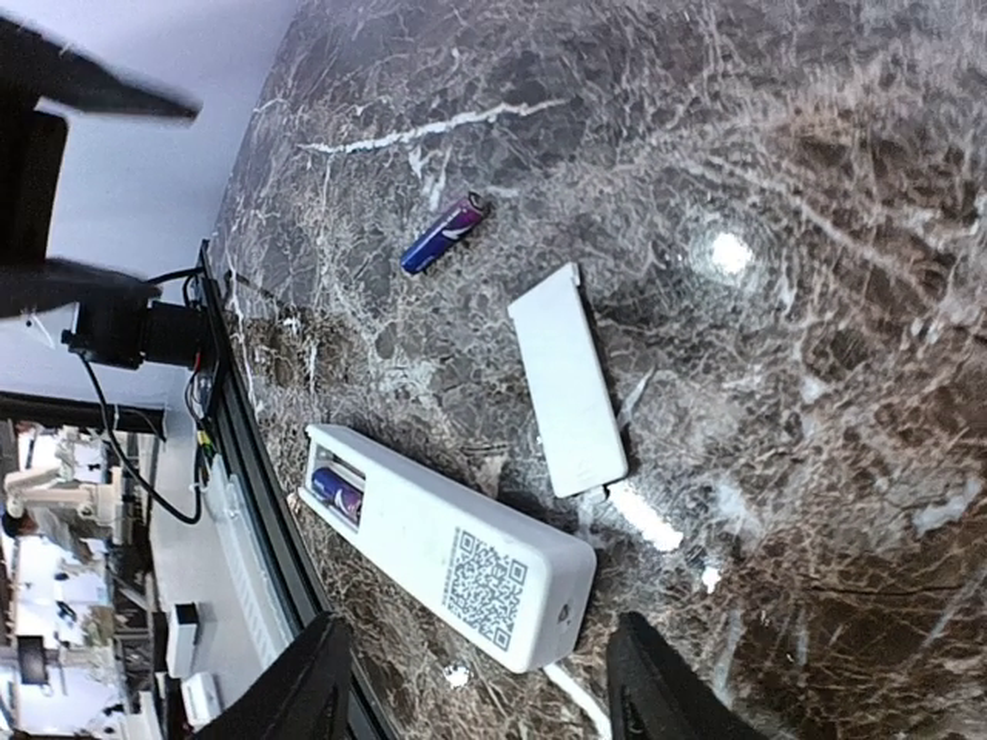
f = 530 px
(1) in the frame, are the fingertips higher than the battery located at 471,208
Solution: No.
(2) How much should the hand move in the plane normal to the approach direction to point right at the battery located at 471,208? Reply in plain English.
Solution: In the wrist camera view, aligning the jaws with the battery located at 471,208 takes a move of 0.3 cm left and 6.2 cm up.
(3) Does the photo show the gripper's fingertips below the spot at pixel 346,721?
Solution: No.
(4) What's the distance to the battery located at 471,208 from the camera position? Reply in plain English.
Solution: The camera is separated from the battery located at 471,208 by 17.6 cm.
